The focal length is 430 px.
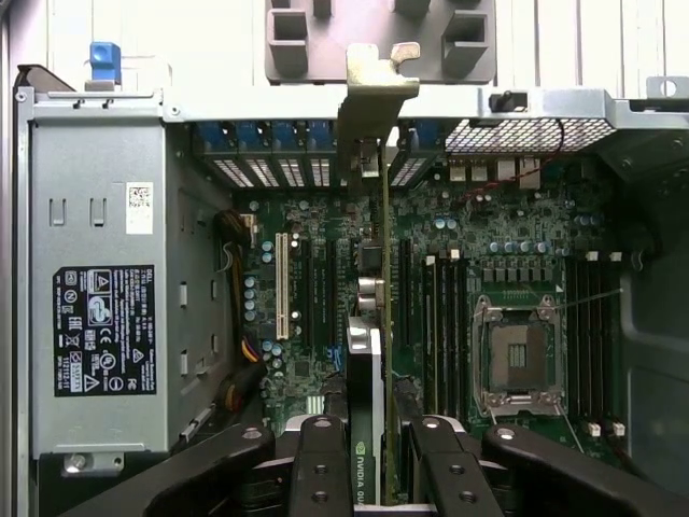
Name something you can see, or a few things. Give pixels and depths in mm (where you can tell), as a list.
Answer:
- gpu (384,248)
- CPU socket (517,357): 355 mm
- silver end bracket (371,97)

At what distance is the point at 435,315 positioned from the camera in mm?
352

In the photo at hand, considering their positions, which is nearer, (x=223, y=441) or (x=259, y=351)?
(x=223, y=441)

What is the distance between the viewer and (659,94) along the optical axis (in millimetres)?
230

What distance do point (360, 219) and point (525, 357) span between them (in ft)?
0.596

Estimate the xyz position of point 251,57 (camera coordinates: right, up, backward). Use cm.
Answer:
(-8.3, 18.5, -37.8)

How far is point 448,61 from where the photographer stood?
0.367 m

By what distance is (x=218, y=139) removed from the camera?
241 millimetres

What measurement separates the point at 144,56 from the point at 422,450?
0.411 meters

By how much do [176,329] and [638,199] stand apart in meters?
0.355

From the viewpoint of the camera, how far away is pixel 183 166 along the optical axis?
0.772ft

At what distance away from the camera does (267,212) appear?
1.162ft

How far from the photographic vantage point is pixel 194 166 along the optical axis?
0.834 feet

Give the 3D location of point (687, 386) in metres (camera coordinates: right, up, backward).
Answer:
(0.243, -0.086, -0.296)

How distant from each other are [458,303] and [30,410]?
293 millimetres

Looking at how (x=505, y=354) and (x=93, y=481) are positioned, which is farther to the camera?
(x=505, y=354)

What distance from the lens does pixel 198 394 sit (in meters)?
0.257
